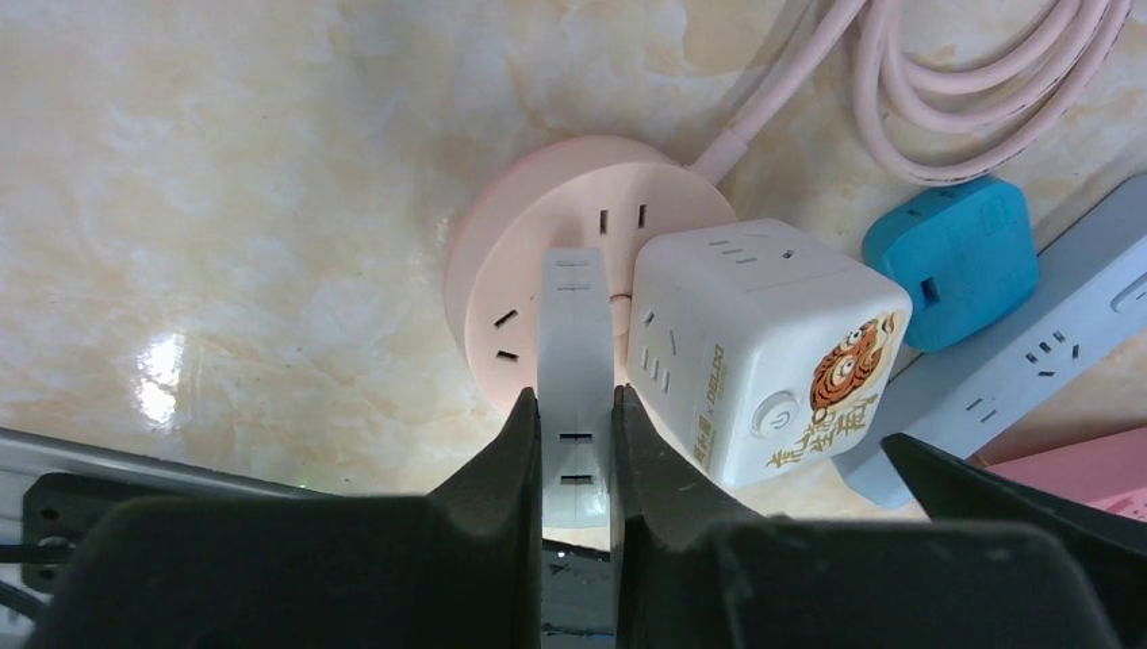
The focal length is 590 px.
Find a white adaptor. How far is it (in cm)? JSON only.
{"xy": [770, 321], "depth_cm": 13.3}
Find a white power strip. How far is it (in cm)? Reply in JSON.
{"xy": [973, 386], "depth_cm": 24.5}
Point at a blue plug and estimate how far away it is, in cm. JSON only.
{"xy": [950, 244], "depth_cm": 21.9}
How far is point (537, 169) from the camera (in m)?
0.173
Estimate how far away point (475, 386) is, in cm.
24.6
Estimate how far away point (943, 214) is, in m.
0.213
